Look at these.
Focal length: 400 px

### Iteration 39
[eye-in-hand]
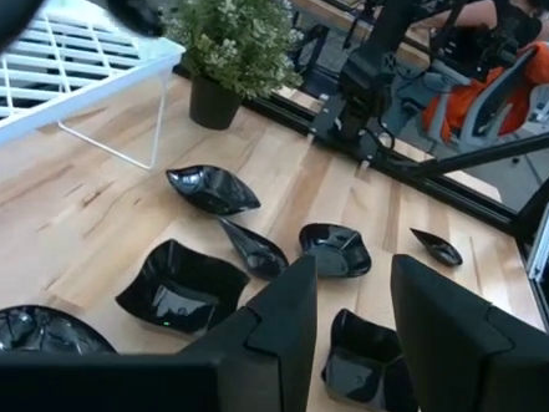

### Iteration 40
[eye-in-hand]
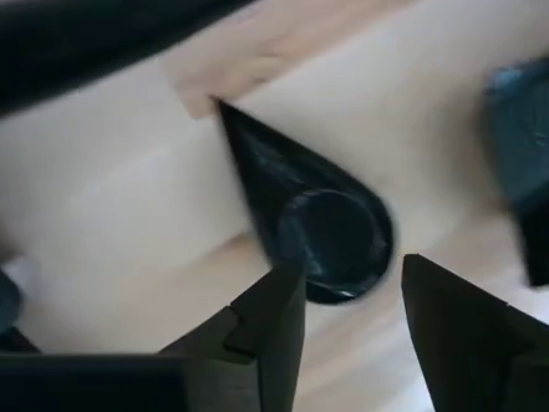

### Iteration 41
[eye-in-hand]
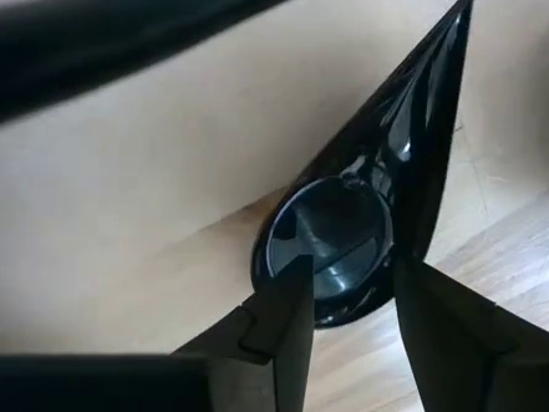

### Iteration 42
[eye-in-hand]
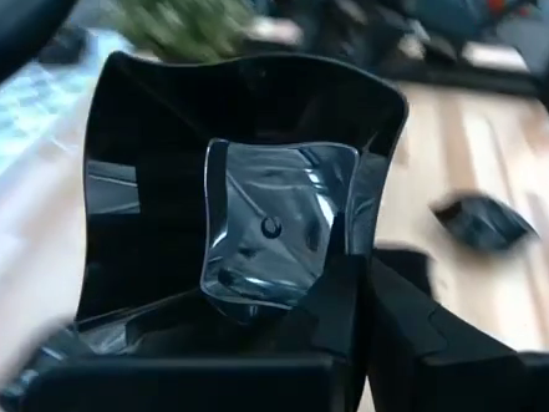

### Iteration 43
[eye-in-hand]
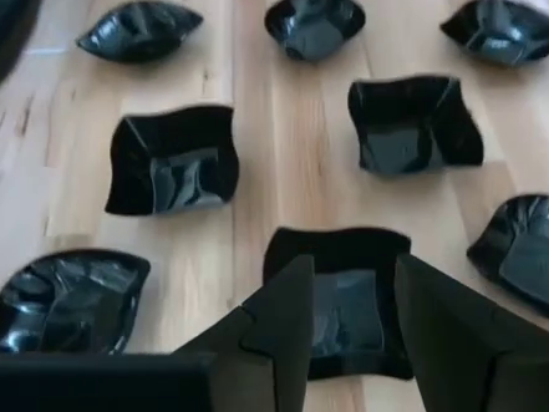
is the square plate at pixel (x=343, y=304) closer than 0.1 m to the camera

no

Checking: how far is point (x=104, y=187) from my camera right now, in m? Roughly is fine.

0.33

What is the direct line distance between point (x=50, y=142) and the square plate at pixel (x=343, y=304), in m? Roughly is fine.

0.28

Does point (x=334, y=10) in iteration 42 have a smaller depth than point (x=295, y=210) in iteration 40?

no

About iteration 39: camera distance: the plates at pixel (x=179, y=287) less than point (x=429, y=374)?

no

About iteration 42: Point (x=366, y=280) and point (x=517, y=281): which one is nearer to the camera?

point (x=366, y=280)

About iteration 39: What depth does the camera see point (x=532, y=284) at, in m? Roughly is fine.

0.59

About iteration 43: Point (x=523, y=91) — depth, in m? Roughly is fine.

0.33

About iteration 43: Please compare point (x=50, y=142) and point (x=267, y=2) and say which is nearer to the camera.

point (x=50, y=142)

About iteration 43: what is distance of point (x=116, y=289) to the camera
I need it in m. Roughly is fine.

0.26

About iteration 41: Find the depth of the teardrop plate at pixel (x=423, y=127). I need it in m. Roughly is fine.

0.10

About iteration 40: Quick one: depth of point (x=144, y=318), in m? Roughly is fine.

0.17

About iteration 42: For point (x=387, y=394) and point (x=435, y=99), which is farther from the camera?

point (x=435, y=99)

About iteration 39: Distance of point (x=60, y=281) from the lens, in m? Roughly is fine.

0.36

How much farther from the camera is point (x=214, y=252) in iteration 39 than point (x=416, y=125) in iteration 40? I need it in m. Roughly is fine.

0.29

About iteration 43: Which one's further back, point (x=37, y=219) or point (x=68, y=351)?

point (x=37, y=219)

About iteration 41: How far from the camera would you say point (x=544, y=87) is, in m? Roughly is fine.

0.11

